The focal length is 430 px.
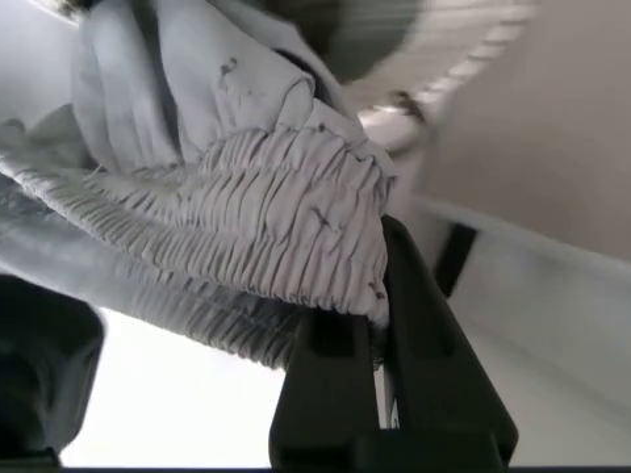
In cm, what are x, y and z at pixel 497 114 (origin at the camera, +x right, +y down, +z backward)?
(41.8, -27.9, -95.4)

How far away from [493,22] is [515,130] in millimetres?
500

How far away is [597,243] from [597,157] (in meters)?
0.169

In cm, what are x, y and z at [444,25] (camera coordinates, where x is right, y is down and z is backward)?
(16.6, -27.1, -53.5)

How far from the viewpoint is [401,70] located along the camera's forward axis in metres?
0.505

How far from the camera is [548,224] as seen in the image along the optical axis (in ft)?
2.793

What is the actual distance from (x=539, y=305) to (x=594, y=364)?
16.4 cm

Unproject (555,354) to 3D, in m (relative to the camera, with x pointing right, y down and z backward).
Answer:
(0.508, 0.249, -0.872)

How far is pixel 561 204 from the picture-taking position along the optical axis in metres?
0.837

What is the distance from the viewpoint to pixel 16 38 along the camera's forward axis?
0.585m

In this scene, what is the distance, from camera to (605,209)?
0.781 meters

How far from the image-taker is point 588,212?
0.802 meters

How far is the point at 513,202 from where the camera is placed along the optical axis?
908mm

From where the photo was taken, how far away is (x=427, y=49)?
1.701ft

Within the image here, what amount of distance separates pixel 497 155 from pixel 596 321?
0.403m

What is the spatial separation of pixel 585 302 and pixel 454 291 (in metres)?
0.329

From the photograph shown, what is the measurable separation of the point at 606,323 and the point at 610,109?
418 mm

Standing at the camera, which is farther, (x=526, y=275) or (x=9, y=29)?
(x=526, y=275)

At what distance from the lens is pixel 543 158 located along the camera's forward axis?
0.872 metres
